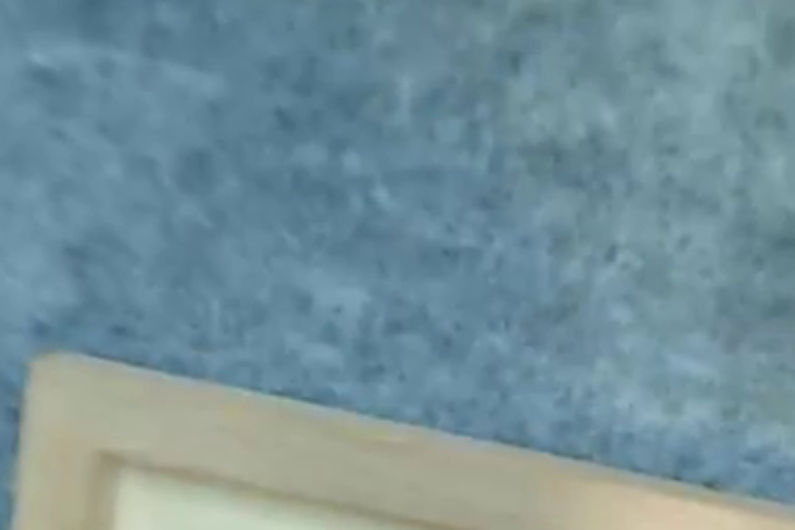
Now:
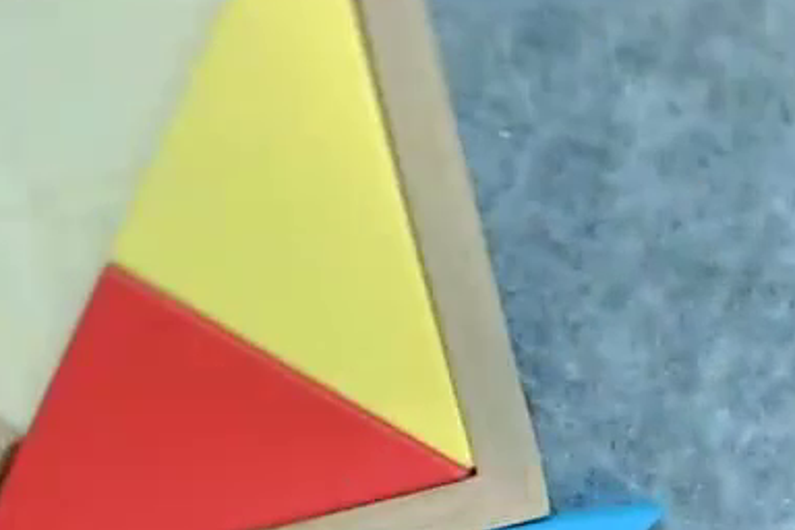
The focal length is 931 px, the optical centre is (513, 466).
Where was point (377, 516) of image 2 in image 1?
out of view
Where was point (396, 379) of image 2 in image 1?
out of view
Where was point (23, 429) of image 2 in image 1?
out of view
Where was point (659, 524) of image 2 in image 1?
out of view
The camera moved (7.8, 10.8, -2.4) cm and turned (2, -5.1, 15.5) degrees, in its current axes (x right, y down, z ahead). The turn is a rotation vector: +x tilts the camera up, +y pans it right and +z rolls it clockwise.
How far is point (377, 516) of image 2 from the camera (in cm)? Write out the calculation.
In image 1: out of view, so can't triangulate
Depth by eye ≈ 15.7 cm
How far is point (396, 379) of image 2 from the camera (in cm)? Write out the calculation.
In image 1: out of view, so can't triangulate
Depth by eye ≈ 15.1 cm
